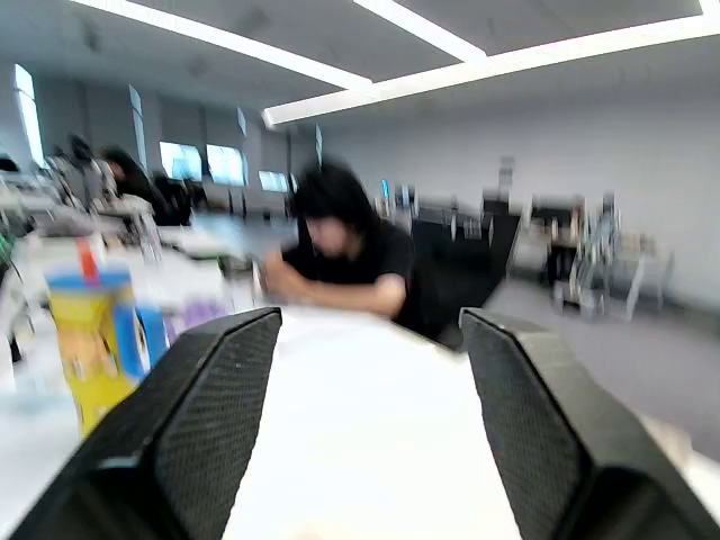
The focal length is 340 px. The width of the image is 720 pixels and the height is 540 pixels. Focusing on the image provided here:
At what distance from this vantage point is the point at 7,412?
0.46 m

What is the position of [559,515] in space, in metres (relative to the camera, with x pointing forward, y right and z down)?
(0.053, 0.030, 0.035)

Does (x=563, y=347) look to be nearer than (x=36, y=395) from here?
Yes

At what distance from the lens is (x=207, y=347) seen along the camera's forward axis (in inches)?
2.67

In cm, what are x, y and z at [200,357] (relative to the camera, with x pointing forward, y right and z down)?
(6.5, -3.2, 1.2)

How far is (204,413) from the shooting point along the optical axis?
63 mm

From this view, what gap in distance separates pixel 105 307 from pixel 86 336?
0.04m

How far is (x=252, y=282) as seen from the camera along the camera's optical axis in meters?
0.68

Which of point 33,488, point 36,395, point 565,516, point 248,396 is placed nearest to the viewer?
point 565,516

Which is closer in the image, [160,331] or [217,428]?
[217,428]

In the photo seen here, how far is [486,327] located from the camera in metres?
0.08

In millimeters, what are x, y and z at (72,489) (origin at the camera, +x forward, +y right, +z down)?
(45, -39, 26)

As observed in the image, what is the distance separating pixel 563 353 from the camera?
6.4cm

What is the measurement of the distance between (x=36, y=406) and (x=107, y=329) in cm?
21.7

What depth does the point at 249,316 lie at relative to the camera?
0.280ft

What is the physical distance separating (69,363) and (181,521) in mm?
473

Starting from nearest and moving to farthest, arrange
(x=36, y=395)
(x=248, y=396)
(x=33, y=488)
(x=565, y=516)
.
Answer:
(x=565, y=516)
(x=248, y=396)
(x=33, y=488)
(x=36, y=395)

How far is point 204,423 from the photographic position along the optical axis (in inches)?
2.48

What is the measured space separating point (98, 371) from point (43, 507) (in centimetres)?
46.4

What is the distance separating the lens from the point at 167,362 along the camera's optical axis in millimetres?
65

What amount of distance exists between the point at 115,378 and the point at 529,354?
50.0 centimetres

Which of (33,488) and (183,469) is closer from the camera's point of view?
(183,469)

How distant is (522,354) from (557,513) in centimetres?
2.6
